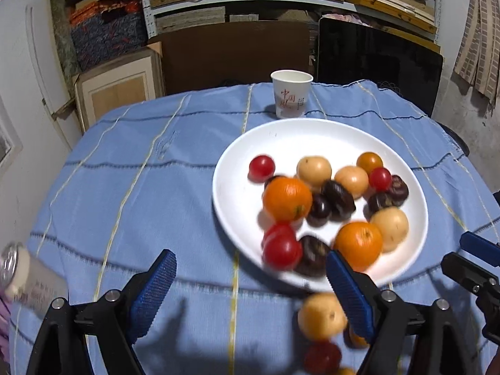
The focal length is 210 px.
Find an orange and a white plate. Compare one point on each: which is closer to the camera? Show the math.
Orange: pixel (287, 198), depth ≈ 18.0 cm
White plate: pixel (292, 139), depth ≈ 30.5 cm
Depths: 18.0 < 30.5
Closer: orange
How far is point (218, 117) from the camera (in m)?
0.388
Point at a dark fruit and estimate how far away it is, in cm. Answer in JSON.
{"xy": [312, 264], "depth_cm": 15.6}
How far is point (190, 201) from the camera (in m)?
0.251
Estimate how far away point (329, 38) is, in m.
0.852
